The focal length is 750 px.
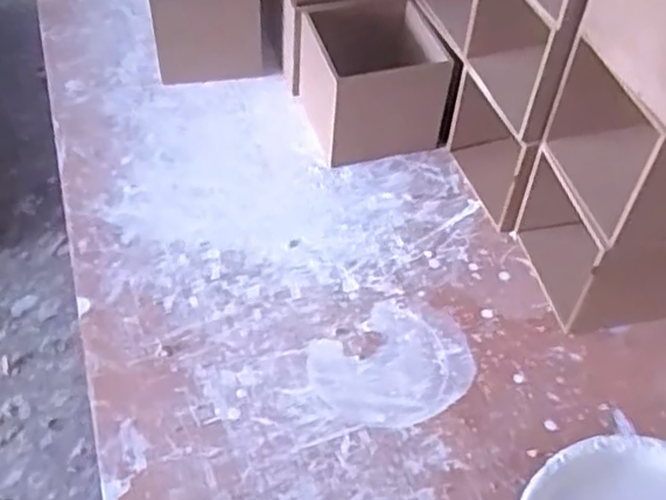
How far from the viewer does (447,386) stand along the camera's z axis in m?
0.578

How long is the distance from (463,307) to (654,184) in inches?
7.81

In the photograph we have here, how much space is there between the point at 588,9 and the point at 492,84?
19.5 centimetres

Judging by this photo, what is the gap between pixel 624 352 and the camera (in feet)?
1.987

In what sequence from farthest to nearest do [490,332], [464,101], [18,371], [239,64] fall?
[18,371], [239,64], [464,101], [490,332]

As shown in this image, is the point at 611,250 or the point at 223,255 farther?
the point at 223,255

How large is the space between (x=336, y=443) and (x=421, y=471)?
0.204 feet

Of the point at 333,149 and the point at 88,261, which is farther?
the point at 333,149

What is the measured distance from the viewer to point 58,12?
2.814ft

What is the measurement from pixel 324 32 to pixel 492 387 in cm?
37.5

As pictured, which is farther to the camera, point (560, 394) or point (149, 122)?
point (149, 122)

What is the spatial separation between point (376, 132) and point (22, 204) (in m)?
1.070

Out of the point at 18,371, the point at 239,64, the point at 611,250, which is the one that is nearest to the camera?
the point at 611,250

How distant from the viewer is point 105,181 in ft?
2.281

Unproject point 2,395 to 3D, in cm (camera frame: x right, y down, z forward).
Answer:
(-58.5, 25.6, 131.8)

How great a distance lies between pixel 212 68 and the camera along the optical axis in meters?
0.774

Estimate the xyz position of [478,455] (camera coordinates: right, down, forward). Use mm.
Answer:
(102, 144, 546)

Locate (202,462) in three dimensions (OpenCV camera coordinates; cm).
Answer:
(-9.2, 14.8, 53.3)

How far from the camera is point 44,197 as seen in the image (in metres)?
1.640

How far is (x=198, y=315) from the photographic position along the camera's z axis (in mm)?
606

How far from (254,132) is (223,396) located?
0.935ft

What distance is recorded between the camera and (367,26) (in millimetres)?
729

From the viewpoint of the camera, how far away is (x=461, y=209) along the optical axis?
2.271 feet
